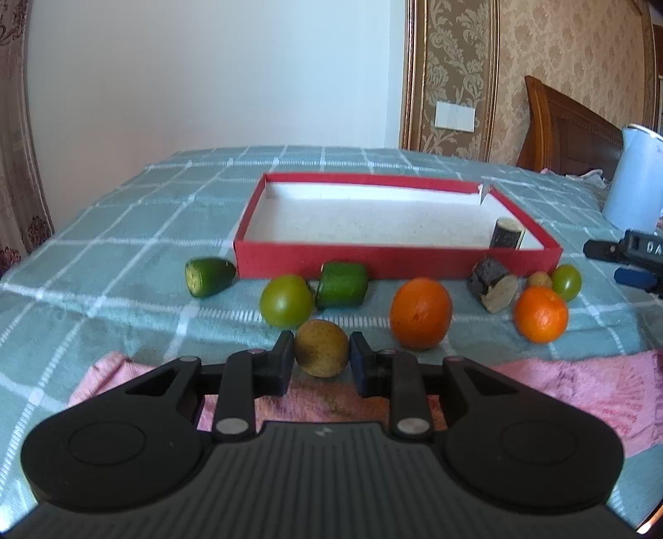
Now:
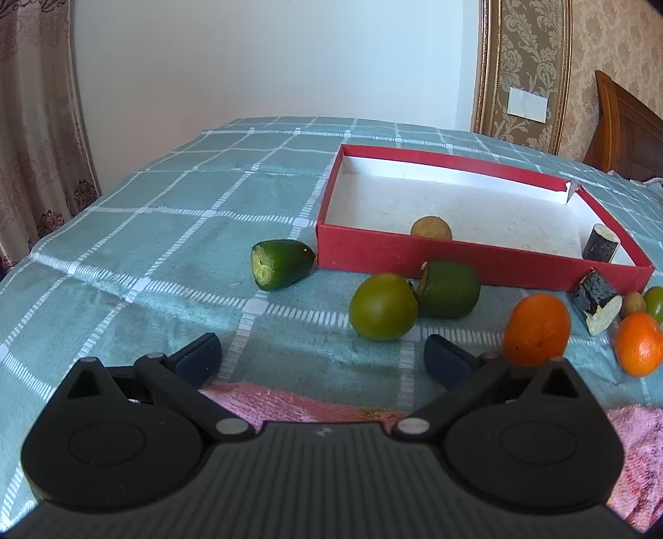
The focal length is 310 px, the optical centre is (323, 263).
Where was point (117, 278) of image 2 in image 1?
[79, 298]
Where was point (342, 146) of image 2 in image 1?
[265, 175]
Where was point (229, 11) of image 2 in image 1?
[170, 46]
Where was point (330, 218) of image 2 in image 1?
[248, 237]
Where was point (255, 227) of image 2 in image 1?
[191, 250]
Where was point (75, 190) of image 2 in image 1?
[29, 226]
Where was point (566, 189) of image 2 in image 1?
[479, 191]
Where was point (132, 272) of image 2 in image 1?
[91, 292]
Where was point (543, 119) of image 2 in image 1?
[471, 128]
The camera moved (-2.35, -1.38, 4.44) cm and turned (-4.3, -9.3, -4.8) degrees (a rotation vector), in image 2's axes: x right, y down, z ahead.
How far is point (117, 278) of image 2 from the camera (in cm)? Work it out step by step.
Match in image 1: (79, 298)
Lens distortion: too large to triangulate
Estimated depth ~ 19.5 cm
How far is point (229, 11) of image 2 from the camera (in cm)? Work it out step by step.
Match in image 1: (170, 46)
Lens distortion: too large to triangulate
Estimated depth ~ 60.7 cm
